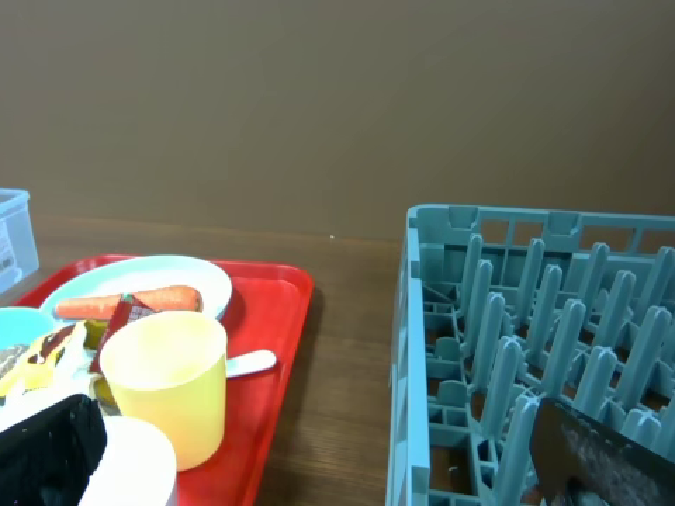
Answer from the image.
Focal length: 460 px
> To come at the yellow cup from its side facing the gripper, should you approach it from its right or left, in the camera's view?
right
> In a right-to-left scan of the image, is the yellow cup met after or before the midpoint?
after
